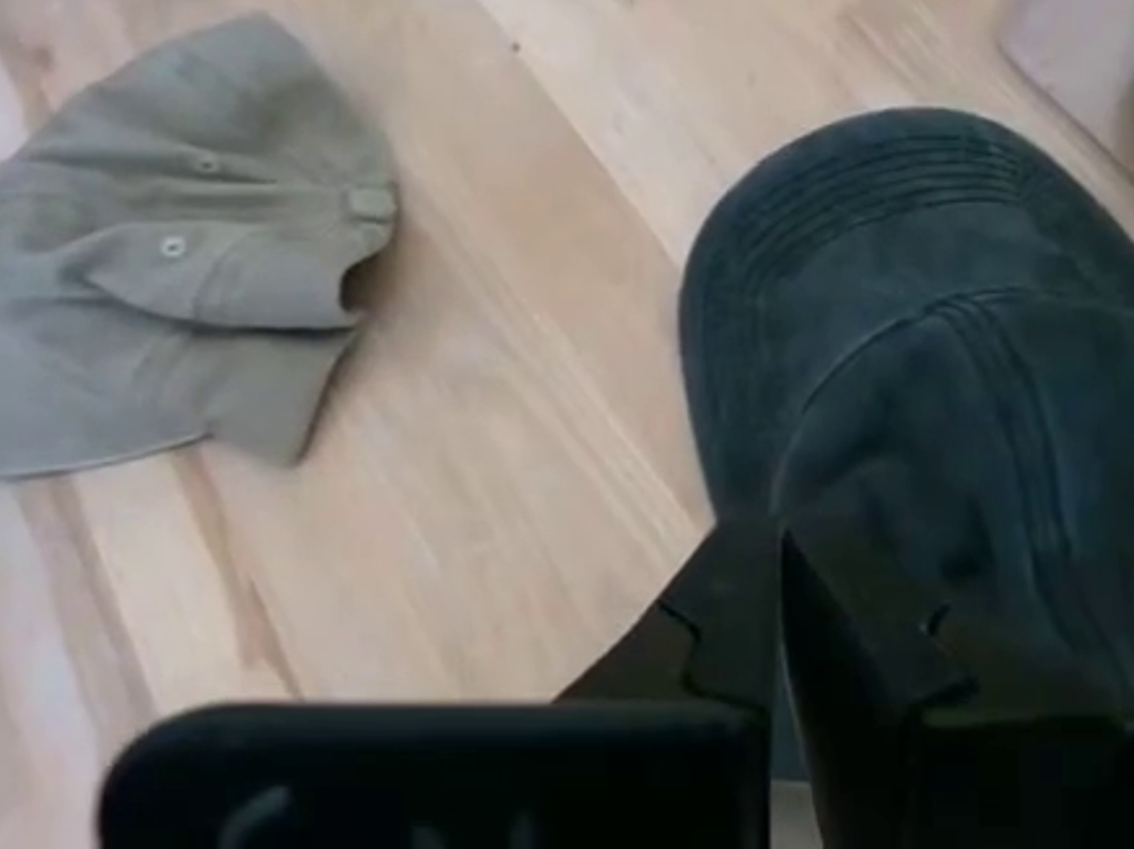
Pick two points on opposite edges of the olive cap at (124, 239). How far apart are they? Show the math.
Real span ≈ 14.8 cm
Opposite edges: (116, 73), (135, 456)
Apparent span = sqrt((135 - 116)^2 + (456 - 73)^2) = 383 px
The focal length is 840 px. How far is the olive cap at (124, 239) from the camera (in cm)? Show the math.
Depth = focal length * real span / apparent span = 840 * 14.8 / 383 = 32.5 cm
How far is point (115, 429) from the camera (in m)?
0.315
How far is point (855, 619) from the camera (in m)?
0.073
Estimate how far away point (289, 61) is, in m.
0.336
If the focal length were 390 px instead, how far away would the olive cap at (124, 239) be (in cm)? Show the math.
Depth = focal length * real span / apparent span = 390 * 14.8 / 383 = 15.1 cm
